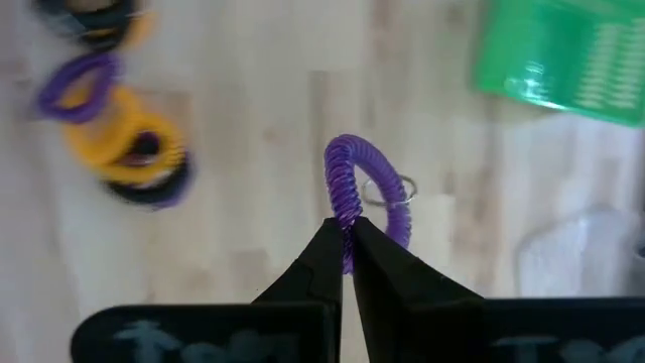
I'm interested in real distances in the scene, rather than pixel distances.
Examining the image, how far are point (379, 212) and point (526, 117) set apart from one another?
172 millimetres

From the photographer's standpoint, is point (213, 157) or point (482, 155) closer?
point (213, 157)

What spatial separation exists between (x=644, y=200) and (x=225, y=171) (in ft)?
1.559

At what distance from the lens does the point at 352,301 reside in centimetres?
29.7

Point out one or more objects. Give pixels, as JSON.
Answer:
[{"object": "purple spring keychain", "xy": [360, 192]}]

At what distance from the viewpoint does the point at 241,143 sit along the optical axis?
24.2cm

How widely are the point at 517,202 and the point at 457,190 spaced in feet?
0.253

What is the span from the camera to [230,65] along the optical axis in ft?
0.751

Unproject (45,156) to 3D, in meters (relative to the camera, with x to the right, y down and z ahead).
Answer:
(-0.176, -0.015, 0.208)

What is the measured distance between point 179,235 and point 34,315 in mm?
108

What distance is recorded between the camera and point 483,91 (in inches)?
11.54

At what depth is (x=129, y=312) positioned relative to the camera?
3.5 centimetres

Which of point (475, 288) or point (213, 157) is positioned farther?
point (475, 288)

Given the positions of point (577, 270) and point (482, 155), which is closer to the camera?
point (482, 155)

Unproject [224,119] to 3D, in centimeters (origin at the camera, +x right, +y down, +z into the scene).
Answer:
(-6.9, -4.4, 23.5)

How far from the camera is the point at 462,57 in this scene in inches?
11.03

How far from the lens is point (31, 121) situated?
20.2 centimetres

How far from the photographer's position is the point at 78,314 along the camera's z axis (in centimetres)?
23.1
